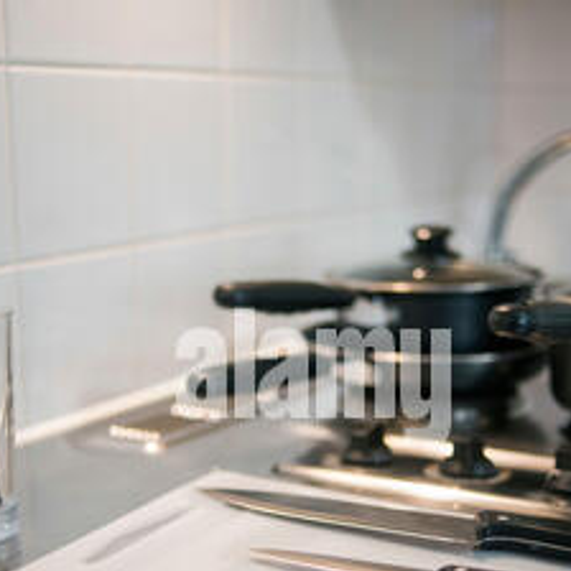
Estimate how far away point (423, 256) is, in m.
0.976
